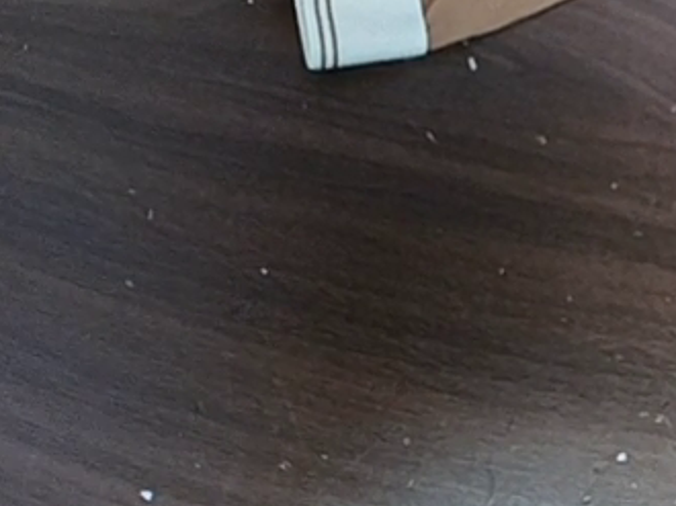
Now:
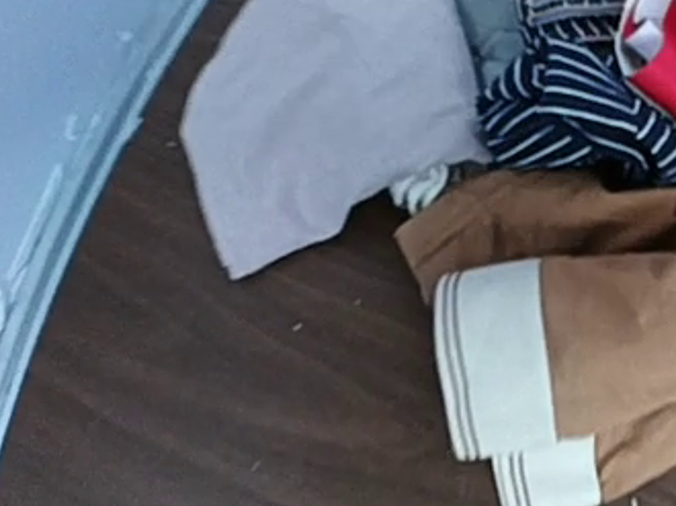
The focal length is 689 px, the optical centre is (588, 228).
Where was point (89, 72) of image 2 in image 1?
out of view
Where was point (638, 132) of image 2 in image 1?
out of view
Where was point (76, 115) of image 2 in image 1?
out of view
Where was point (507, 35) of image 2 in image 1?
out of view
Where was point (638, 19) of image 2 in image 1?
out of view
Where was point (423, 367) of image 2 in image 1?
out of view
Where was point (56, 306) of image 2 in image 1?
out of view
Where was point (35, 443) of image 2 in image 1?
out of view
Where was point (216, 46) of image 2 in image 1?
out of view
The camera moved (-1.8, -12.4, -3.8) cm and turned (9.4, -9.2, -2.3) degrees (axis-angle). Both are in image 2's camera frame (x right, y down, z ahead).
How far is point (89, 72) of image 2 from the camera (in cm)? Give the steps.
In image 1: out of view, so can't triangulate
Estimated depth ≈ 26.0 cm
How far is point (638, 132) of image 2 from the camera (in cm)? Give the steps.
In image 1: out of view, so can't triangulate
Estimated depth ≈ 21.3 cm
